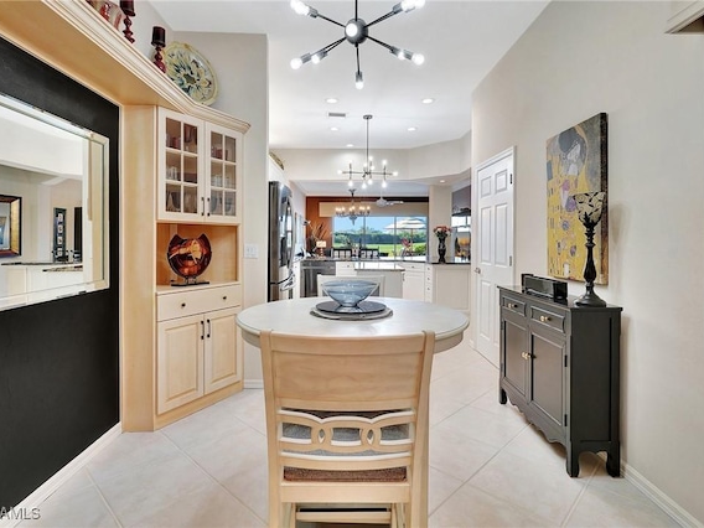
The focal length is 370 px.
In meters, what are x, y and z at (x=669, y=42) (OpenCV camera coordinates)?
(1.47, -1.02, 1.70)

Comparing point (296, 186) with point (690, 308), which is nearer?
point (690, 308)

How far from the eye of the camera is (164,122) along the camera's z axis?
2475 mm

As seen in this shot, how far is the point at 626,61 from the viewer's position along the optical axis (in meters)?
1.98

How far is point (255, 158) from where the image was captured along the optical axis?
3.09 m

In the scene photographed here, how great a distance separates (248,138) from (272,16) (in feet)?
3.07

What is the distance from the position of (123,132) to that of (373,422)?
2435mm

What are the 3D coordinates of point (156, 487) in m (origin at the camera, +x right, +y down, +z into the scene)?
(-0.97, 1.11, 1.81)

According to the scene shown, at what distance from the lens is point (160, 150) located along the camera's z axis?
2.46 meters

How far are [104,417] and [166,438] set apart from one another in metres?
0.38

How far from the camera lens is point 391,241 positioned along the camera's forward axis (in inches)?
422

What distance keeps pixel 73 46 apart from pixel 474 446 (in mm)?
2972

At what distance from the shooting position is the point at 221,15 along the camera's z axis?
2847 millimetres

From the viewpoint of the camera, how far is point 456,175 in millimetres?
6593

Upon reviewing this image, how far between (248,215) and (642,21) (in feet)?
9.10

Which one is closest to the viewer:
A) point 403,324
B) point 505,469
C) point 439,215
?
point 403,324

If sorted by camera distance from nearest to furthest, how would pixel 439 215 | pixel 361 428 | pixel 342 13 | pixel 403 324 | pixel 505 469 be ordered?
pixel 361 428
pixel 403 324
pixel 505 469
pixel 342 13
pixel 439 215

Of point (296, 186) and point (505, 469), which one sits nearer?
point (505, 469)

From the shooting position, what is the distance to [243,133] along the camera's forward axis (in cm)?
305

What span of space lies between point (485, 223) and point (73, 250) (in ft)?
11.7

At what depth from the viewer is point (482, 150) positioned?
13.1 ft

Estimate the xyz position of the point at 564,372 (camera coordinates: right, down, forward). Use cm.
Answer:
(115, 59, 199)

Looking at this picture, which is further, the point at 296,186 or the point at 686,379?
the point at 296,186
